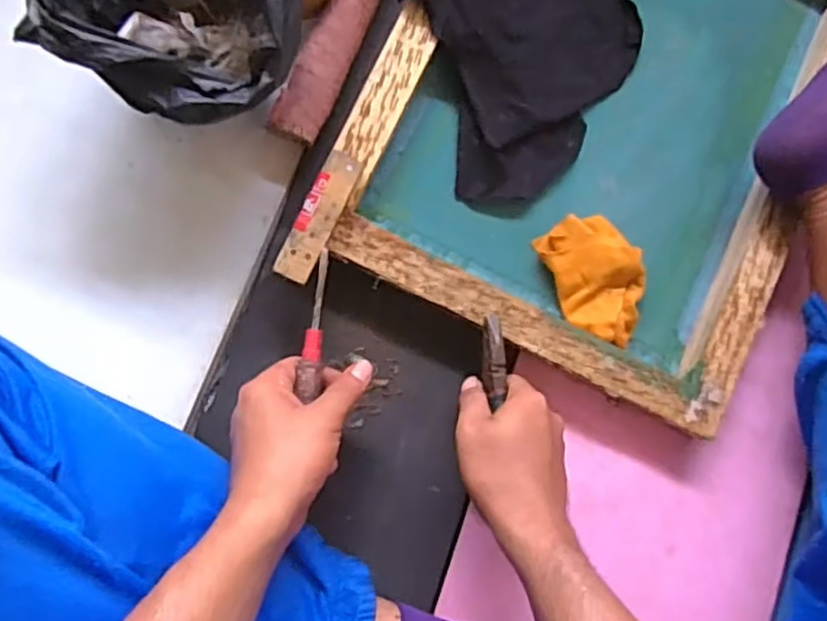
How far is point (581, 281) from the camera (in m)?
0.57
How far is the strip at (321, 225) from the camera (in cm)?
53.8
